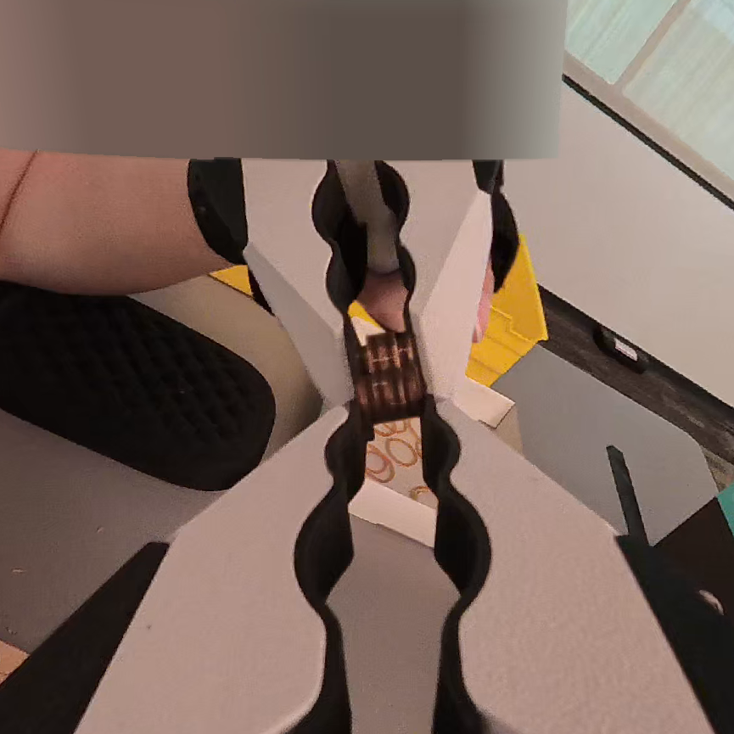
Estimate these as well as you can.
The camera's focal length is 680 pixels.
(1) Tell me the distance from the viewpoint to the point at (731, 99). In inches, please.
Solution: Somewhere near 110.3 inches.
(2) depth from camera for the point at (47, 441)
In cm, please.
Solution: 38.2 centimetres from the camera.
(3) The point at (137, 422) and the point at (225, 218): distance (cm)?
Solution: Best guess: 23.5 centimetres.
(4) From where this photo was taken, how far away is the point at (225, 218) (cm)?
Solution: It's 19.6 centimetres away.
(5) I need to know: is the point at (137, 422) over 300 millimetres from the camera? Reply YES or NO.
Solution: YES
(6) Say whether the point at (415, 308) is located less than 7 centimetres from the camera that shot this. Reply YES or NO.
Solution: NO
